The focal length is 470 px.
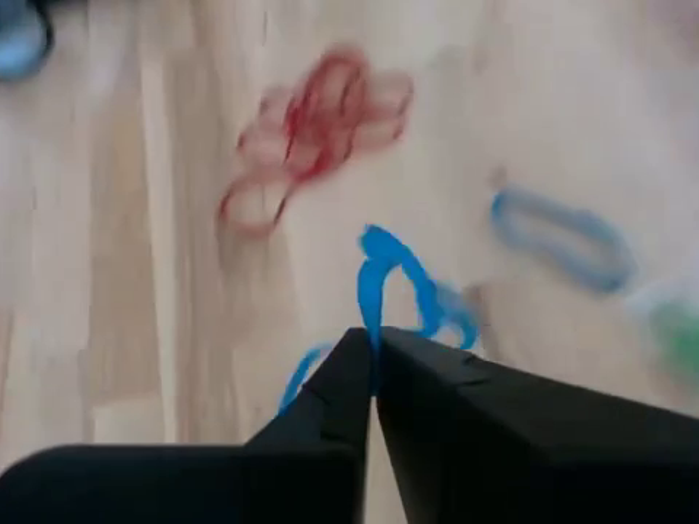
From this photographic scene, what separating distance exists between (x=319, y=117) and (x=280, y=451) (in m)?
0.294

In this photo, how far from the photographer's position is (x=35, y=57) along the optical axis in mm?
367

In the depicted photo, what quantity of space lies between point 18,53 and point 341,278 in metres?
0.323

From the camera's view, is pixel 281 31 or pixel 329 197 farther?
pixel 281 31

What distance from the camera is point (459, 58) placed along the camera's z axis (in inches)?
12.16

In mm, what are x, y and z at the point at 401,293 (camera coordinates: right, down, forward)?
(28, 17, 263)

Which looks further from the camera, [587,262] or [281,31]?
[281,31]

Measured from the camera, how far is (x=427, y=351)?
0.297 feet

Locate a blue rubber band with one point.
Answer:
[396, 288]

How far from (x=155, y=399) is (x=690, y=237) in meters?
0.300

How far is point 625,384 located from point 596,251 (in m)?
0.069

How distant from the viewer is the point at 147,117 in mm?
333

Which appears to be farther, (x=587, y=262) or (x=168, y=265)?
(x=168, y=265)

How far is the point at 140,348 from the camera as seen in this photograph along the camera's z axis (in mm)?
275

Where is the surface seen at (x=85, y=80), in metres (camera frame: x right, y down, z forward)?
(-0.206, -0.141, 0.355)

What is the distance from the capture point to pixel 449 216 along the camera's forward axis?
0.898ft

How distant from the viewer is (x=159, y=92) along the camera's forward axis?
33.9cm

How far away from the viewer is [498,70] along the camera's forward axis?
302 millimetres
